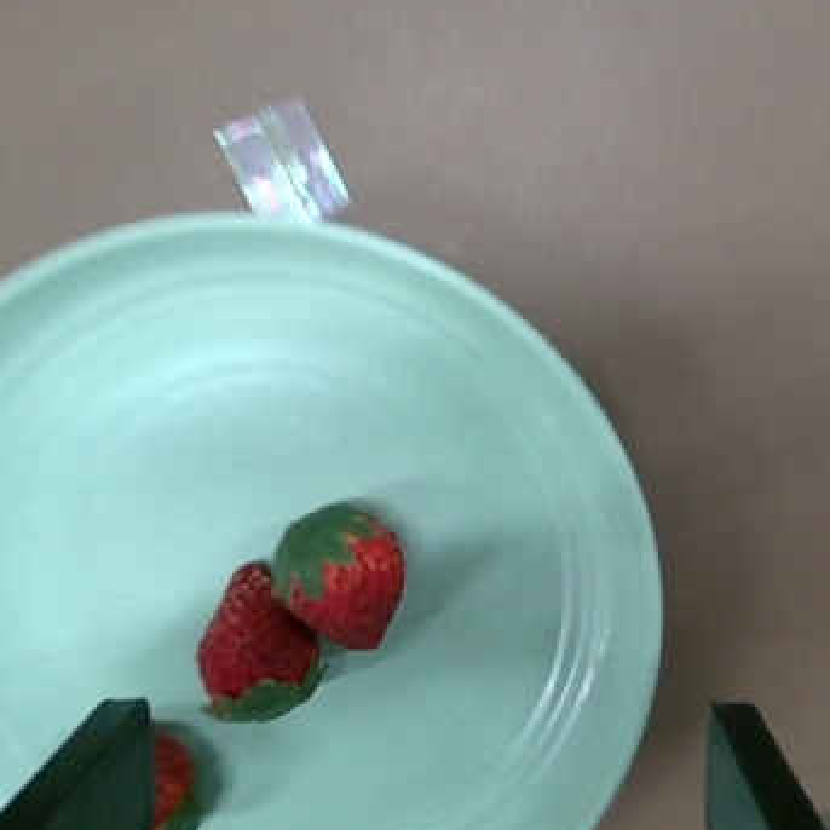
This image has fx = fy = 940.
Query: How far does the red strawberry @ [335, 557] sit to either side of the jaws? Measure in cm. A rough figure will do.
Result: Left: 3 centimeters.
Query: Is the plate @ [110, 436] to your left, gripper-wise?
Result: Yes.
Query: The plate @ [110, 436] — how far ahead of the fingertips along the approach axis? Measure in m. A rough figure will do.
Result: 0.08 meters.
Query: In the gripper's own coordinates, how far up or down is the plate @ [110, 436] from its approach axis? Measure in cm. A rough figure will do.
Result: Up: 4 centimeters.
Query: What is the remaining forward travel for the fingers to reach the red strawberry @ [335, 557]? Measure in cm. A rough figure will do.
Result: 6 centimeters.
